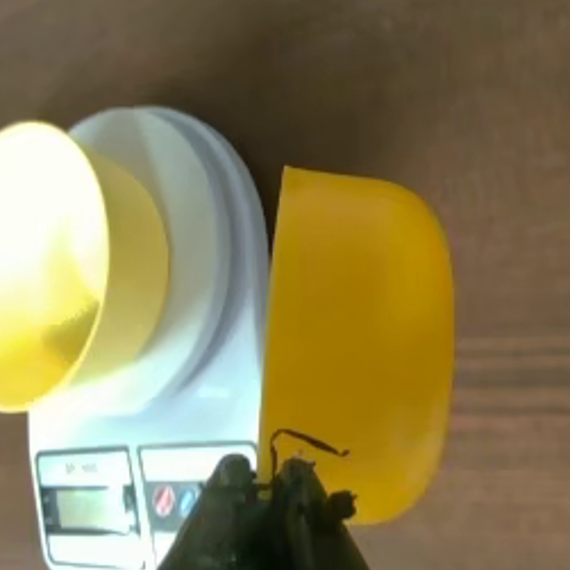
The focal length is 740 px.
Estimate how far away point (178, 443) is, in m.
0.322
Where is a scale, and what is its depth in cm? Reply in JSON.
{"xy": [130, 432], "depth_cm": 33.8}
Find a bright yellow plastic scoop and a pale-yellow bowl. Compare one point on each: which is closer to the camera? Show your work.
Bright yellow plastic scoop: at (362, 303), depth ≈ 10.9 cm
Pale-yellow bowl: at (48, 273), depth ≈ 35.8 cm
Compare the depths: 10.9 < 35.8
Closer: bright yellow plastic scoop
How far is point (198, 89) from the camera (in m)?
0.374
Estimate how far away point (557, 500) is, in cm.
25.1
